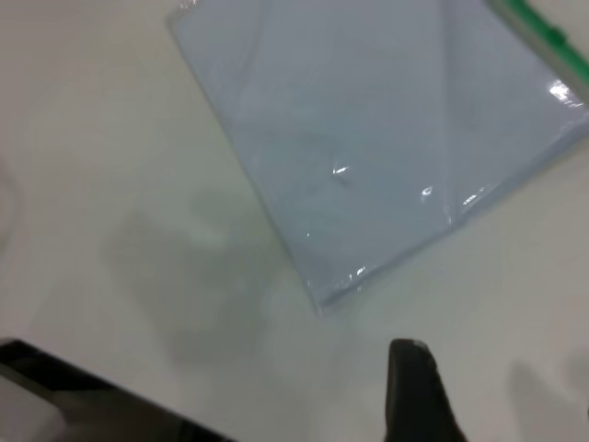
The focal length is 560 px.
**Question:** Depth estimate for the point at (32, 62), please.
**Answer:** 58.3 cm

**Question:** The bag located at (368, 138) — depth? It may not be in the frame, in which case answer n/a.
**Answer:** 41.7 cm

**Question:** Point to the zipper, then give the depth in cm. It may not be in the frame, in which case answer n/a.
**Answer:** (539, 32), 38.8 cm

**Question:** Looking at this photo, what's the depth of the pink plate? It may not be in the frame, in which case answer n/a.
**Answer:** n/a

